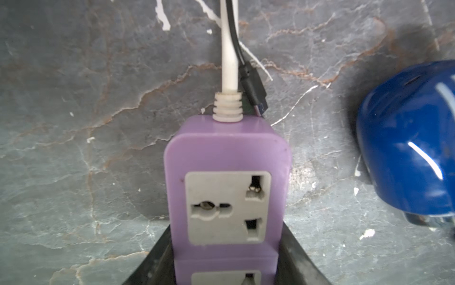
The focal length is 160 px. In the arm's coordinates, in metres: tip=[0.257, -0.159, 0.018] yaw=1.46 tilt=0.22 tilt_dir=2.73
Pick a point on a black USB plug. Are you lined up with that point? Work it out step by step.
Black USB plug: pixel (254, 90)
Going straight down, the gripper lands at: (225, 214)
Error right in the image ~ 0.013 m
Error up in the image ~ 0.073 m
Image right, in the arm's axes = (cos(yaw), sin(yaw)) = (cos(1.46), sin(1.46)) = (0.111, 0.994)
Image up, in the arm's axes = (-sin(yaw), cos(yaw)) = (-0.994, 0.111)
Move = error right * image right + error up * image up = 0.013 * (0.111, 0.994) + 0.073 * (-0.994, 0.111) = (-0.071, 0.021) m
Goal = tip + move = (0.257, -0.159) + (-0.071, 0.021) = (0.186, -0.138) m
Distance to move = sqrt((-0.071)**2 + 0.021**2) = 0.074 m
Lined up (within 0.02 m)? 0.074 >= 0.02, so no
